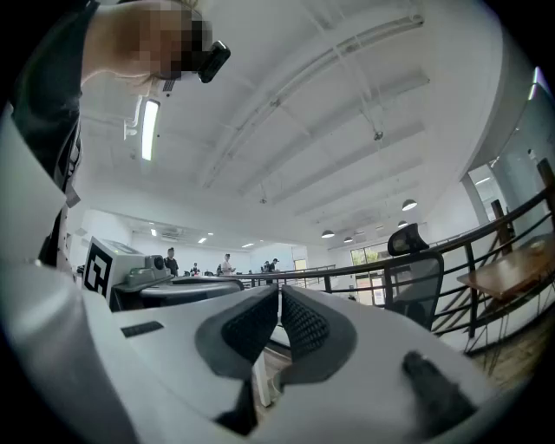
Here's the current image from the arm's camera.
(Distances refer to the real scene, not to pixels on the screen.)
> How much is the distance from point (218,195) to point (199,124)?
About 221 cm
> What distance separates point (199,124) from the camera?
About 184 cm
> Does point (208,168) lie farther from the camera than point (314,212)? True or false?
False
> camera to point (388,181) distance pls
About 388 cm
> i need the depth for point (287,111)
About 203 cm
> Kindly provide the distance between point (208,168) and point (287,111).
About 216 cm
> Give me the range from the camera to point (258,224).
About 467 cm
